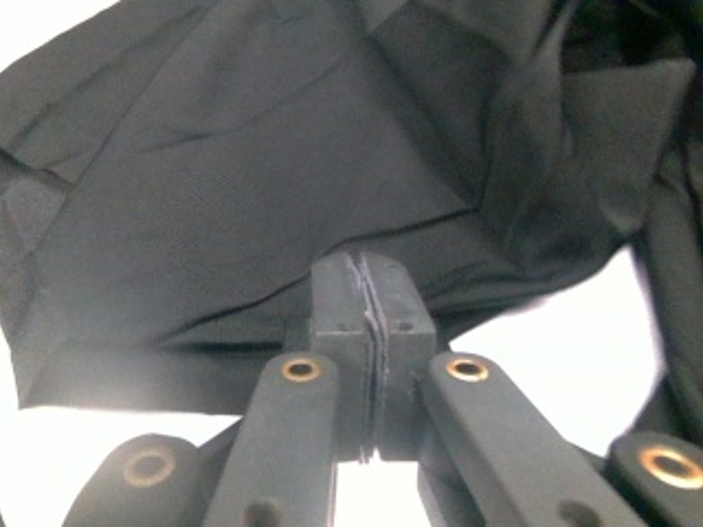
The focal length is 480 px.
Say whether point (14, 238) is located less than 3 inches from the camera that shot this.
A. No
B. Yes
A.
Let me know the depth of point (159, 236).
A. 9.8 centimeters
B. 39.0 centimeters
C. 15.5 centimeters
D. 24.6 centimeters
C.
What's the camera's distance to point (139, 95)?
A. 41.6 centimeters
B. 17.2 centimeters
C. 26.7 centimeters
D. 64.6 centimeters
B.
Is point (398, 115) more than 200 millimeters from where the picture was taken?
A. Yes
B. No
B.
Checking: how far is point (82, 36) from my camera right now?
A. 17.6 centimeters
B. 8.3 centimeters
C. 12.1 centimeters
A.
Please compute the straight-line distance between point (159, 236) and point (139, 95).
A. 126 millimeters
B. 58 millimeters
B.
